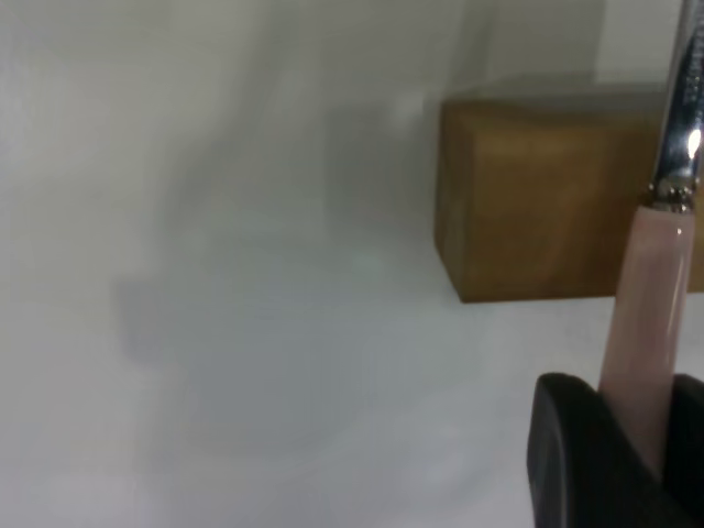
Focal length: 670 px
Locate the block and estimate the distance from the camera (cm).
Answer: x=539, y=198, 11.2cm
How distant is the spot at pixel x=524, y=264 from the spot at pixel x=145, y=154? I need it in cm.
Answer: 7.6cm
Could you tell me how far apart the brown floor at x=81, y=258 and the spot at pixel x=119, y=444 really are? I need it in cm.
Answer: not in this picture
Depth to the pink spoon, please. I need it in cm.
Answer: 10.9cm
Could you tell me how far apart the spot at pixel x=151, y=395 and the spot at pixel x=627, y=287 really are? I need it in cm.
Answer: 10.9cm
